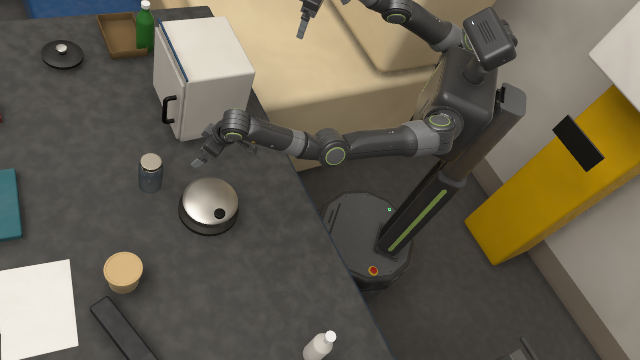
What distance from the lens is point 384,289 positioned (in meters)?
2.524

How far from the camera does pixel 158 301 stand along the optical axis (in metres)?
1.491

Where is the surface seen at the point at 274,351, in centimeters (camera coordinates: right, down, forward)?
(-13.7, 51.7, 151.2)

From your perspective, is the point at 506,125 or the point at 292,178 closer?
the point at 506,125

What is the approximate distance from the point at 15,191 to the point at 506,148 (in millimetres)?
2529

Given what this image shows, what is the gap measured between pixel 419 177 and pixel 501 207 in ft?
1.846

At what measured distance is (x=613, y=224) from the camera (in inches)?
100.06

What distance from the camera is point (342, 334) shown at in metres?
1.604

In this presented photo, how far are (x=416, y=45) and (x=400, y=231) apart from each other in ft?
2.927

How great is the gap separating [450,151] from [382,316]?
3.813ft

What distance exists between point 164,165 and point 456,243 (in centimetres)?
184.4

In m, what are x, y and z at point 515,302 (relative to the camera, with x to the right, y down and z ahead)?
(1.105, 0.692, 2.835)

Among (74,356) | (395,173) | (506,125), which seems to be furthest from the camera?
(395,173)

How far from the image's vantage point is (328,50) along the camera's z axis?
8.175ft

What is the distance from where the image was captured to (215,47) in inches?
66.19

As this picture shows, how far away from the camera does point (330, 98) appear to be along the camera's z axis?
2352 millimetres

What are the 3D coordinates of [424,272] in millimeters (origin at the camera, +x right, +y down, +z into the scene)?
(576, 510, 2764)

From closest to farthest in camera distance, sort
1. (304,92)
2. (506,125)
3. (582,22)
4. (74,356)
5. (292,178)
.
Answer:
(74,356), (506,125), (292,178), (304,92), (582,22)

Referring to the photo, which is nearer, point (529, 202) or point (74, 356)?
point (74, 356)

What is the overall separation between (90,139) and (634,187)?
240.3 cm

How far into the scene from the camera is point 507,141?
2982 millimetres

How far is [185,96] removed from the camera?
1622 millimetres

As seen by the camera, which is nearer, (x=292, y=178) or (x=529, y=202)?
(x=292, y=178)
